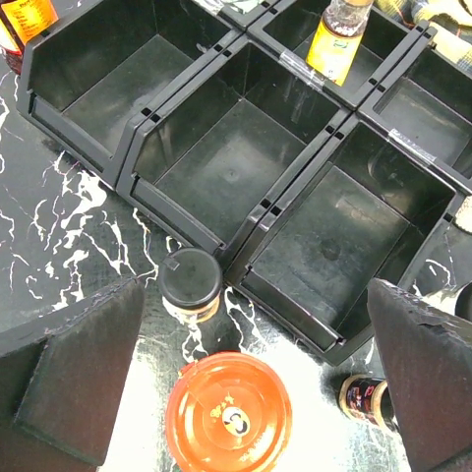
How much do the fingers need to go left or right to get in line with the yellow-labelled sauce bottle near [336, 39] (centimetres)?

right by 6.1

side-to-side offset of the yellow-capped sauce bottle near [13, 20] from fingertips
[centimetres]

left by 20.6

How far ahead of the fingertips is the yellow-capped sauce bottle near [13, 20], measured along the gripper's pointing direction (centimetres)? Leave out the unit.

25.7

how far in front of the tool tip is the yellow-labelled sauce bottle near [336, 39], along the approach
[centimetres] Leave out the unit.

24.9

